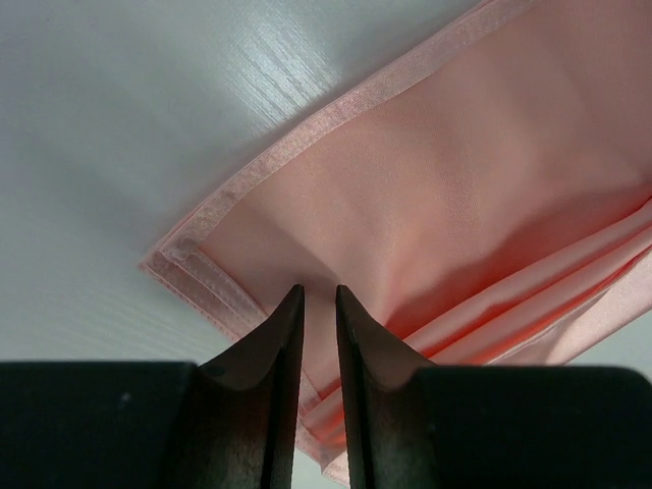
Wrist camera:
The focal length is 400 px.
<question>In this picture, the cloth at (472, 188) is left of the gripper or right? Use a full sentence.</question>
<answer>In the photo, the cloth at (472, 188) is found to the right of the gripper.</answer>
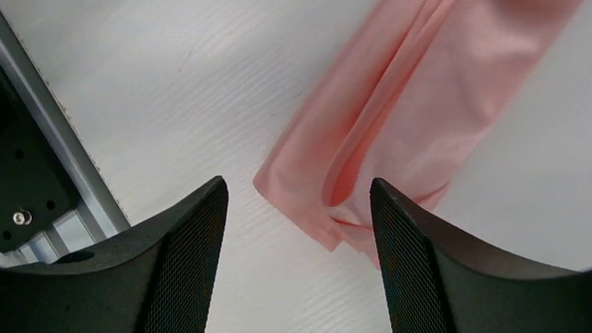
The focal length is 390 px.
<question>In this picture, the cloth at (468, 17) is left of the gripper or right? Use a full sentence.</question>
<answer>In the photo, the cloth at (468, 17) is found to the right of the gripper.</answer>
